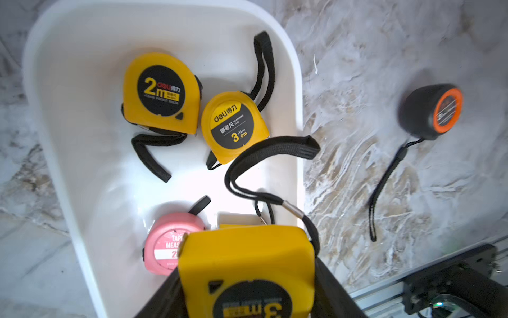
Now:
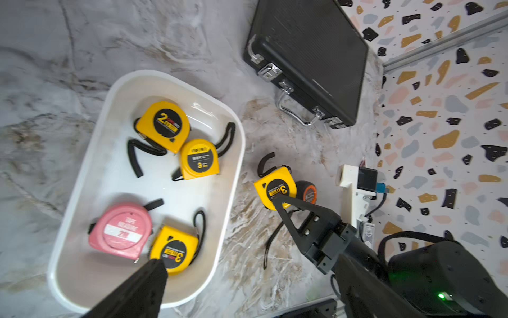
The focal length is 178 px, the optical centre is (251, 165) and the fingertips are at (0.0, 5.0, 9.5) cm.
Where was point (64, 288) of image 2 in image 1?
out of view
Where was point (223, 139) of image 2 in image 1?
[259, 75]
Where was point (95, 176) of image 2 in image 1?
[114, 201]
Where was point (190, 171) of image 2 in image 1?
[225, 152]
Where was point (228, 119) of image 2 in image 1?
[254, 30]
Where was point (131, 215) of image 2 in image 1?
[175, 232]
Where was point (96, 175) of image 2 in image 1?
[115, 199]
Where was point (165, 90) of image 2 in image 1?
[127, 33]
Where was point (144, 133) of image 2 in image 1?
[140, 123]
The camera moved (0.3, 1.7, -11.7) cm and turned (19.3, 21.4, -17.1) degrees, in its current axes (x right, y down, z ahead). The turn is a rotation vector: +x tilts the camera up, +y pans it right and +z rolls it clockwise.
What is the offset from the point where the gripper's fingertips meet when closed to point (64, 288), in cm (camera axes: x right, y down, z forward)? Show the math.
Same point in image 1: out of view, so can't triangulate
Depth by eye ~ 16.3 cm
Right of the camera ~ -17.1 cm
Down from the camera ~ 10.5 cm
From the fingertips = (right, down, depth) - fingertips = (-17.1, 10.5, 16.3) - (0.0, 5.0, 9.5) = (-17.1, 5.5, 6.8) cm
Between the fingers? no
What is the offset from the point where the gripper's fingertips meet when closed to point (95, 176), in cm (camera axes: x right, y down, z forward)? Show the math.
Same point in image 1: (114, 201)
Lens distortion: small
Corrected for the turn = (114, 201) rotated by (-19.3, -21.4, 17.1) degrees = (-103, 222)
Parallax in x = -103 - 95 = -198 px
Pixels from centre = -103 - 251 = -354 px
Depth = (focal length * move right - pixels from centre * move ahead) / parallax = (178 * 0.3 - (-354) * (-11.7)) / (-198) = (53.4 - 4141.8) / (-198) = -4088.4 / (-198) = 20.6 cm
Right of the camera ~ -18.0 cm
Down from the camera ~ 1.1 cm
From the fingertips = (right, down, depth) - fingertips = (-18.0, 1.1, 20.6) - (0.0, 5.0, 9.5) = (-18.0, -3.9, 11.1) cm
Between the fingers? no
